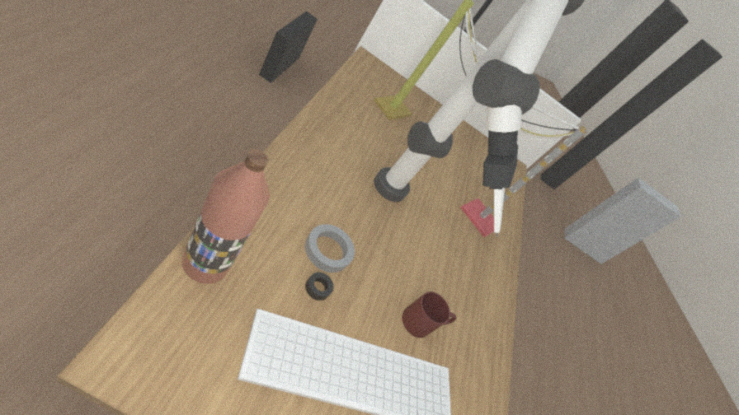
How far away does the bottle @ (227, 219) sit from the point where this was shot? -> about 68.1 cm
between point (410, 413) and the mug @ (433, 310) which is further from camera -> the mug @ (433, 310)
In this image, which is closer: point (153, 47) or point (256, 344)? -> point (256, 344)
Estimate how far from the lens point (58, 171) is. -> about 149.1 cm
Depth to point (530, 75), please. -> about 76.8 cm
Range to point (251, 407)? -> about 73.9 cm
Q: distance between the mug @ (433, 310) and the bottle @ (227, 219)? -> about 54.1 cm
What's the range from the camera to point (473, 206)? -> about 137.3 cm
